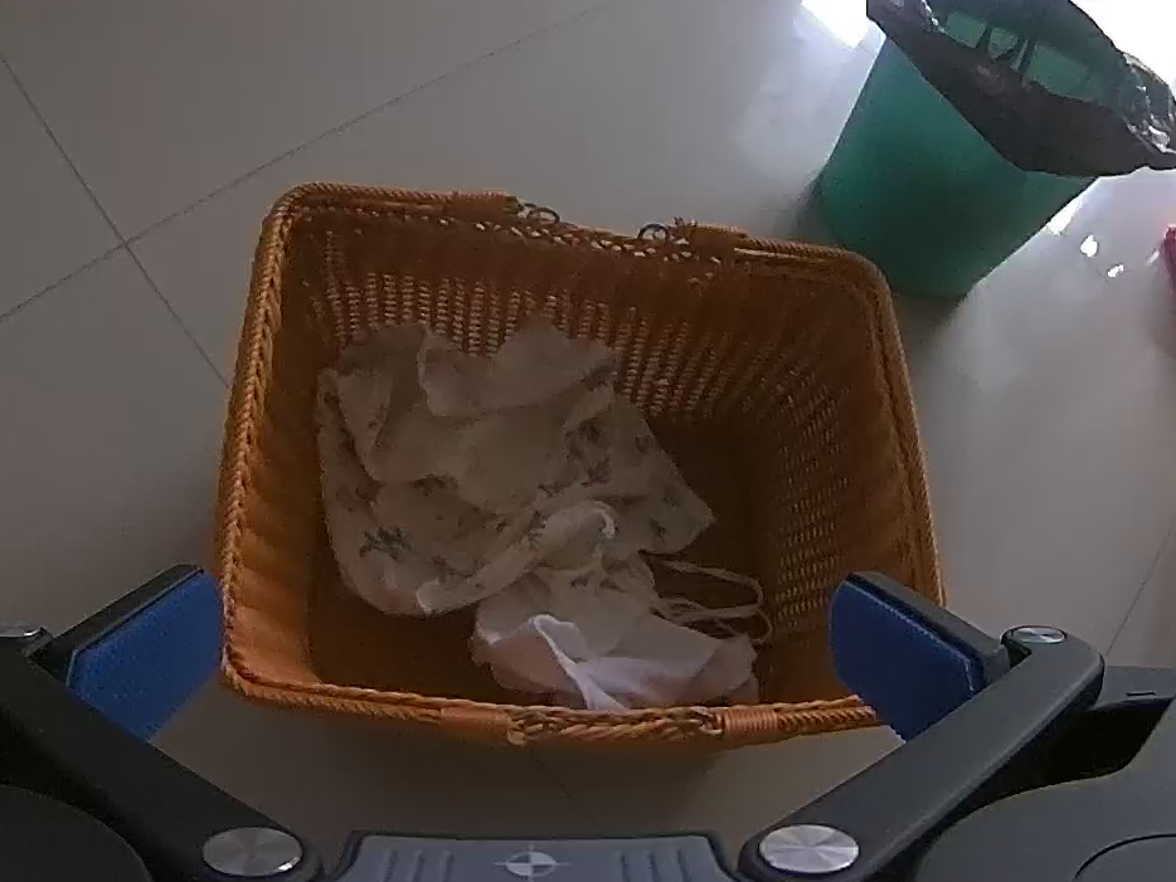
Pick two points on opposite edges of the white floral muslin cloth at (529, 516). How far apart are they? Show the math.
Physical span: about 27.3 cm
Endpoints: (327, 526), (708, 508)
Apparent span = sqrt((708 - 327)^2 + (526 - 508)^2) = 381 px
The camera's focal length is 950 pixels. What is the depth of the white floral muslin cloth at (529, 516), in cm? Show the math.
Distance = focal length * physical span / apparent span = 950 * 27.3 / 381 = 68.1 cm
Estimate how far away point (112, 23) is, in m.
0.871
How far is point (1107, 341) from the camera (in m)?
0.885
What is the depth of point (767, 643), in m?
0.635
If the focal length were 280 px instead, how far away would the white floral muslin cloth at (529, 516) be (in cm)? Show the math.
Distance = focal length * physical span / apparent span = 280 * 27.3 / 381 = 20.1 cm
